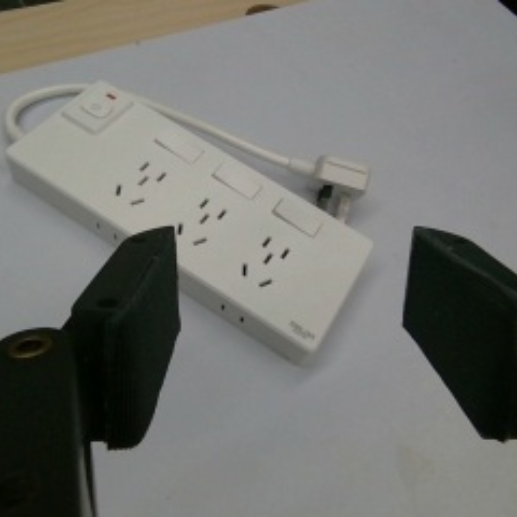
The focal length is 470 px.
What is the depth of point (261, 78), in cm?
36.6
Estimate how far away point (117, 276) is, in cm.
8.4
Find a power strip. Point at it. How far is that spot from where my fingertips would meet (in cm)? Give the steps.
Where the fingertips would meet: pixel (305, 285), depth ≈ 11.2 cm
Power strip: pixel (194, 216), depth ≈ 27.1 cm
Forward = object depth - fingertip depth = 27.1 - 11.2 = 15.9 cm
Right of the fingertips ≈ -4.9 cm
Down from the fingertips ≈ -3.1 cm
Distance = √(forward² + right² + down²) = √(15.9² + (-4.9)² + (-3.1)²) = 16.9 cm
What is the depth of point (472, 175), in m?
0.355
